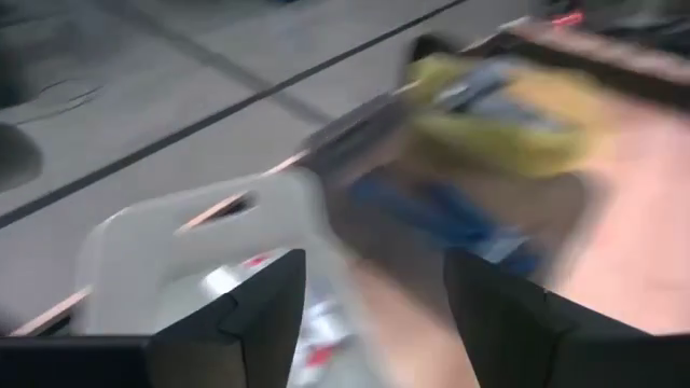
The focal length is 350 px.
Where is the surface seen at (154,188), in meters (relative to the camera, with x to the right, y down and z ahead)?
(-0.866, -0.044, 1.562)

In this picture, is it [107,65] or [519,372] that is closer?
[519,372]

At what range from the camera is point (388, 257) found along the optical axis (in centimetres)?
29.0

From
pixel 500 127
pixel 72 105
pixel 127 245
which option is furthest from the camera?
pixel 72 105

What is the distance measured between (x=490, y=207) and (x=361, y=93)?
191.5 cm

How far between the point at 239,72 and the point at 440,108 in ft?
7.276

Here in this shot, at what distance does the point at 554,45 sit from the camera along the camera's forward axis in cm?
58.2

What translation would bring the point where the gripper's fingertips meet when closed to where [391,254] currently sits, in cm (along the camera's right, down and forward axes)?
(2.7, 2.8, 18.0)

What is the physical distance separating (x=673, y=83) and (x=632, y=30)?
2.092 meters

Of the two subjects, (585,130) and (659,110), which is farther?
(659,110)

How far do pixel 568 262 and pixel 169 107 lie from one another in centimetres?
218.6

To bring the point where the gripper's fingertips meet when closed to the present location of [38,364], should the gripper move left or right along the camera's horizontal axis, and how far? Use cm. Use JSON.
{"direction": "left", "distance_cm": 4.2}

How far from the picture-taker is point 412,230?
30.7cm

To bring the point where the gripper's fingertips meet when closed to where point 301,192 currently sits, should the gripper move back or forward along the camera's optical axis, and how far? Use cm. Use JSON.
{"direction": "forward", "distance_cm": 14.3}

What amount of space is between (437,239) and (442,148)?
0.332ft

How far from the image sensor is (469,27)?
285.1 centimetres

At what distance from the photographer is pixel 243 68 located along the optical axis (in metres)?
2.349

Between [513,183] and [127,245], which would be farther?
[513,183]

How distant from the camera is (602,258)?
305 millimetres

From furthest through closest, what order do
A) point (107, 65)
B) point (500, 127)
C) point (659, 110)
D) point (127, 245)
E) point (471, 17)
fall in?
point (471, 17) → point (107, 65) → point (659, 110) → point (500, 127) → point (127, 245)

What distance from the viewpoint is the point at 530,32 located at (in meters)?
0.619

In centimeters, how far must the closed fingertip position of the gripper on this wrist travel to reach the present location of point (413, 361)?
16.9

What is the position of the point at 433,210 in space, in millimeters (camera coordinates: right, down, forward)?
(83, 12, 334)

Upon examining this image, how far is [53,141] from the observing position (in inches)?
70.46

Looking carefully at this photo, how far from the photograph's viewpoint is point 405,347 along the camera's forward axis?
25.0 centimetres

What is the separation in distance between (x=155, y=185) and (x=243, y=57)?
51.29 inches

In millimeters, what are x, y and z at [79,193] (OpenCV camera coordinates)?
(-1193, -19, 1538)
